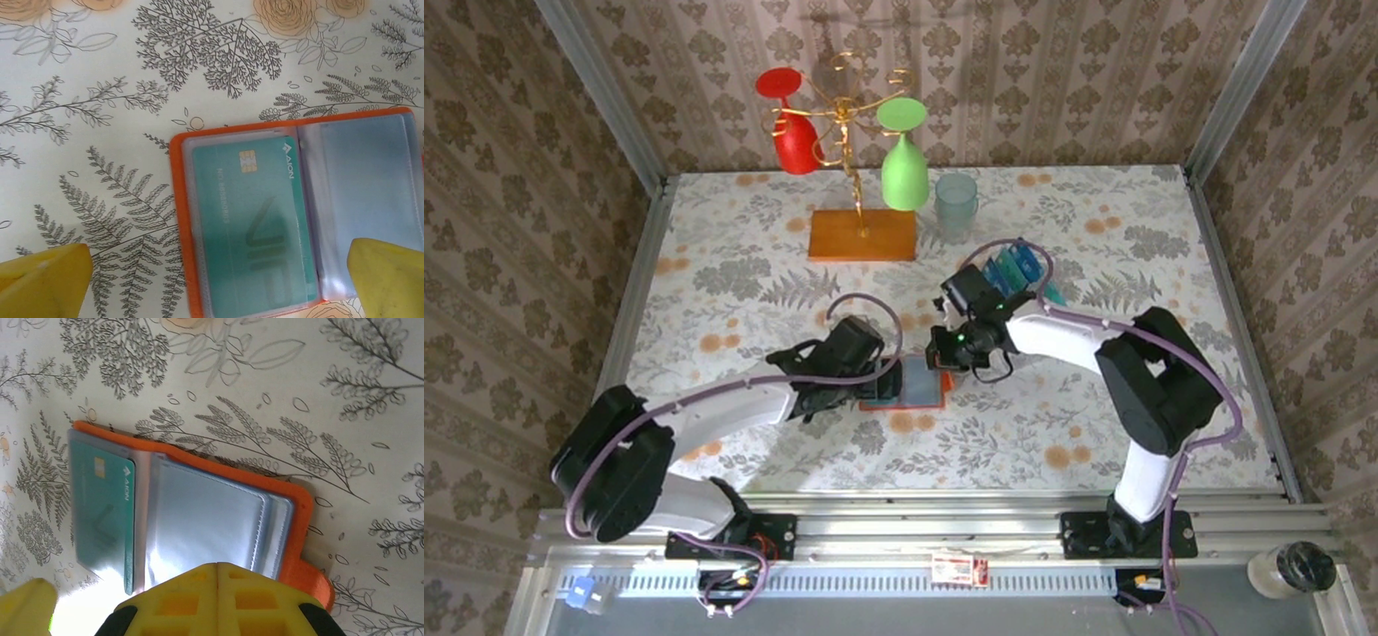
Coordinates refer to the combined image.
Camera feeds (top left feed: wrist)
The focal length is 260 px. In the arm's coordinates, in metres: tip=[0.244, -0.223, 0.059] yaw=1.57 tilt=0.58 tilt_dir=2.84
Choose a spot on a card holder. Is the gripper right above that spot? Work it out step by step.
Card holder: pixel (189, 233)
Where the gripper would land: (205, 236)
Error right in the image ≈ -0.008 m
Error up in the image ≈ 0.001 m
Image right, in the arm's axes = (cos(yaw), sin(yaw)) = (cos(1.57), sin(1.57)) = (0.001, 1.000)
Image up, in the arm's axes = (-sin(yaw), cos(yaw)) = (-1.000, 0.001)
Move = error right × image right + error up × image up = -0.008 × (0.001, 1.000) + 0.001 × (-1.000, 0.001) = (-0.001, -0.008) m
Target = tip + move = (0.244, -0.223) + (-0.001, -0.008) = (0.243, -0.231) m
Length of the move = √((-0.001)² + (-0.008)²) = 0.008 m
Lined up (within 0.02 m)? 0.008 < 0.02, so yes
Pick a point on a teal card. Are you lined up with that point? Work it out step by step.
Teal card: pixel (252, 225)
Where the gripper would land: (205, 236)
Error right in the image ≈ 0.023 m
Error up in the image ≈ 0.005 m
Image right, in the arm's axes = (cos(yaw), sin(yaw)) = (cos(1.57), sin(1.57)) = (0.001, 1.000)
Image up, in the arm's axes = (-sin(yaw), cos(yaw)) = (-1.000, 0.001)
Move = error right × image right + error up × image up = 0.023 × (0.001, 1.000) + 0.005 × (-1.000, 0.001) = (-0.005, 0.023) m
Target = tip + move = (0.244, -0.223) + (-0.005, 0.023) = (0.239, -0.200) m
Length of the move = √((-0.005)² + 0.023²) = 0.024 m
Lined up (within 0.02 m)? 0.024 ≥ 0.02, so no
